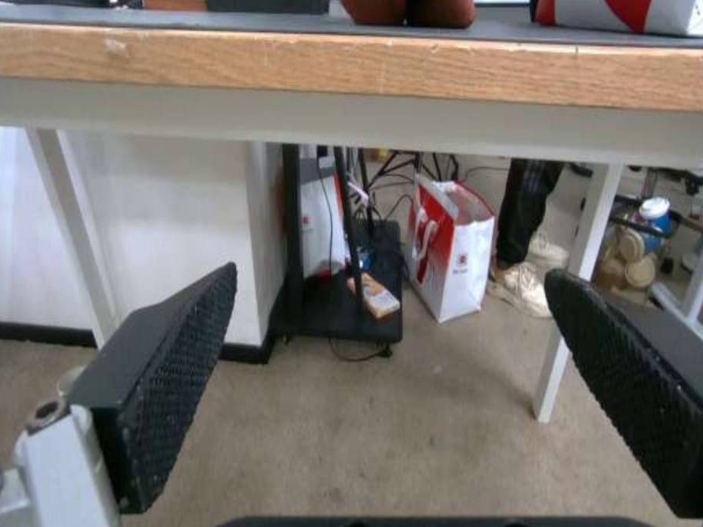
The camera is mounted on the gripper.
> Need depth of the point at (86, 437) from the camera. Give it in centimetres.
6.1 cm or so.
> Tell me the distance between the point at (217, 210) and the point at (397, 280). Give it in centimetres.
Straight line: 67.4 cm.
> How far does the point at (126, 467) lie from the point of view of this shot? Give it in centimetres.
Somewhere near 6.7 cm.
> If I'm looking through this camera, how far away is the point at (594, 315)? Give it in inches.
About 4.1 in from the camera.
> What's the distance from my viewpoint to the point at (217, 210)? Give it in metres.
The depth is 0.994 m.
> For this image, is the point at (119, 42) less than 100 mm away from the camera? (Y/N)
N
